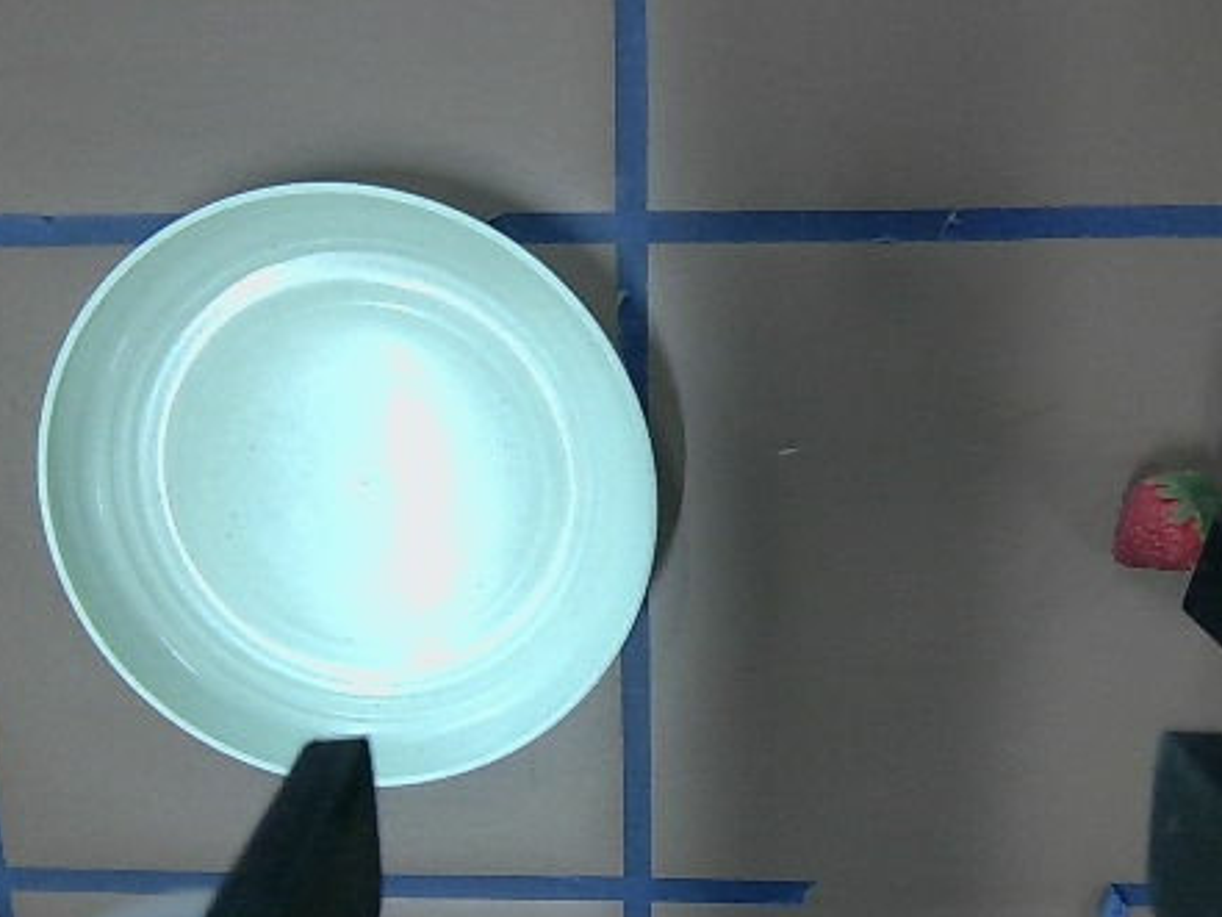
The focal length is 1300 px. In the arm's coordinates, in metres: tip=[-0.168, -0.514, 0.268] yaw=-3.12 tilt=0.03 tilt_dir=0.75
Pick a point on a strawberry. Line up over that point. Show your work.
Strawberry: pixel (1165, 513)
Where the gripper would land: (739, 390)
Gap right in the picture ≈ 0.130 m
Gap up in the picture ≈ -0.035 m
Picture right, in the arm's axes = (cos(yaw), sin(yaw)) = (cos(-3.12), sin(-3.12)) = (-1.000, -0.022)
Picture up, in the arm's axes = (-sin(yaw), cos(yaw)) = (0.022, -1.000)
Move = gap right × picture right + gap up × picture up = 0.130 × (-1.000, -0.022) + (-0.035) × (0.022, -1.000) = (-0.131, 0.032) m
Target = tip + move = (-0.168, -0.514) + (-0.131, 0.032) = (-0.299, -0.482) m
Distance to move = √((-0.131)² + 0.032²) = 0.135 m
Already lined up (within 0.02 m)? 0.135 ≥ 0.02, so no
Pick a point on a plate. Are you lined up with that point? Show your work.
Plate: pixel (347, 488)
Where the gripper would land: (739, 390)
Gap right in the picture ≈ -0.129 m
Gap up in the picture ≈ -0.030 m
Picture right, in the arm's axes = (cos(yaw), sin(yaw)) = (cos(-3.12), sin(-3.12)) = (-1.000, -0.022)
Picture up, in the arm's axes = (-sin(yaw), cos(yaw)) = (0.022, -1.000)
Move = gap right × picture right + gap up × picture up = -0.129 × (-1.000, -0.022) + (-0.030) × (0.022, -1.000) = (0.128, 0.033) m
Target = tip + move = (-0.168, -0.514) + (0.128, 0.033) = (-0.040, -0.481) m
Distance to move = √(0.128² + 0.033²) = 0.132 m
Lined up (within 0.02 m)? 0.132 ≥ 0.02, so no
